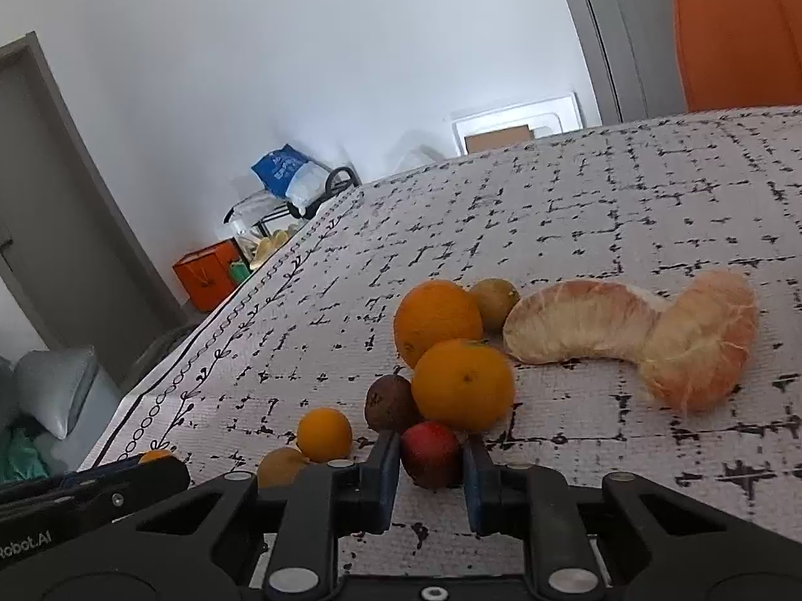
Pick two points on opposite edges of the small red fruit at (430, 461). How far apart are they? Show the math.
True span ≈ 1.9 cm
Edges: (428, 421), (433, 490)
Span in the image = √((433 - 428)² + (490 - 421)²) = 69 px
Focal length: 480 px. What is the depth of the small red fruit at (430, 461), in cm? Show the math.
Distance = focal length × true span / span in the image = 480 × 1.9 / 69 = 13.2 cm
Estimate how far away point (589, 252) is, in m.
0.248
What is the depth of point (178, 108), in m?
1.854
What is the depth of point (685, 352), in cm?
14.4
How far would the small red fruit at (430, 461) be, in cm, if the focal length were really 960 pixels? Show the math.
Distance = focal length × true span / span in the image = 960 × 1.9 / 69 = 26.4 cm
